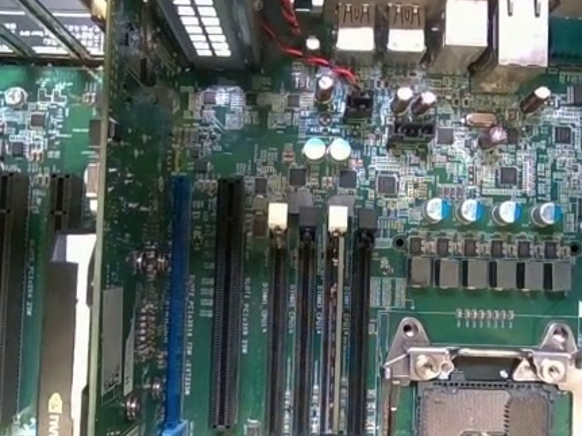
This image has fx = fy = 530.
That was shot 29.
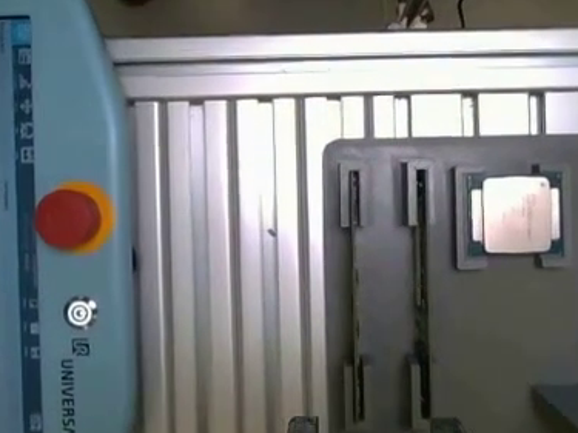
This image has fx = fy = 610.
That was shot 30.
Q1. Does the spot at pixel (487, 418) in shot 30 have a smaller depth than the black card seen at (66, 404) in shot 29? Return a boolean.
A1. False

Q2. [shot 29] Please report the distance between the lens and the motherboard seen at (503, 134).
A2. Roughly 19.0 cm.

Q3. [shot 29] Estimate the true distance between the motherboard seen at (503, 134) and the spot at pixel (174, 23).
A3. Roughly 11.8 cm.

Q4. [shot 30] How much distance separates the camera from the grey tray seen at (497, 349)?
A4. Roughly 34.4 cm.

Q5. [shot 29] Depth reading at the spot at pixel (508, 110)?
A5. Roughly 20.2 cm.

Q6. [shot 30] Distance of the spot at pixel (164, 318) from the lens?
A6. Roughly 36.4 cm.

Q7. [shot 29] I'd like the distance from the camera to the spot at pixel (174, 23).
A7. Roughly 16.7 cm.

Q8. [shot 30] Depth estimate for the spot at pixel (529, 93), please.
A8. Roughly 34.9 cm.

